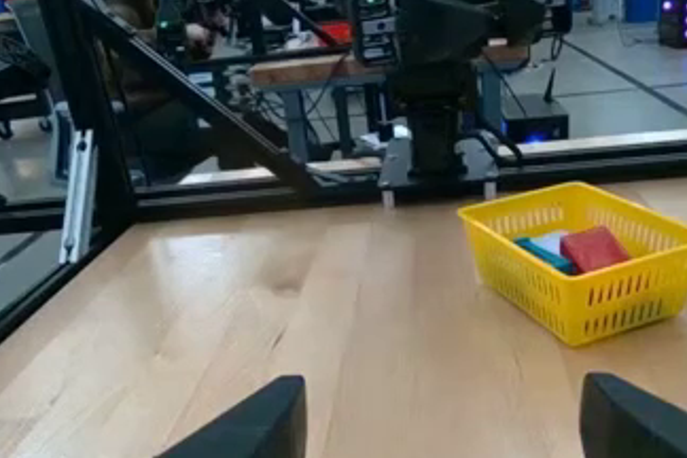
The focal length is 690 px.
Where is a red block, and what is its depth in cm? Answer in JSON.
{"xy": [590, 247], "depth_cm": 46.8}
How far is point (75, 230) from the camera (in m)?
0.694
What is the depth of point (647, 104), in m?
4.286
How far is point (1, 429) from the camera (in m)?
0.426
